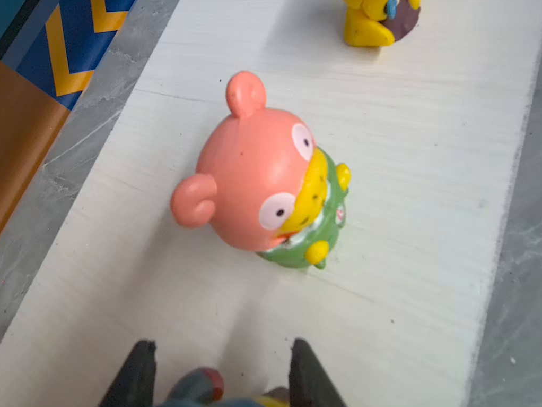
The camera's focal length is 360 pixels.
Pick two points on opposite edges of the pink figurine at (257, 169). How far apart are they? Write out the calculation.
Physical size ≈ 5.0 cm
Opposite edges: (205, 143), (344, 213)
Size in the image = √((344 − 205)² + (213 − 143)²) = 156 px
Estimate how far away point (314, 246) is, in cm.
11.3
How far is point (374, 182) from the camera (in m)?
0.137
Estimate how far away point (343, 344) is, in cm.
12.0
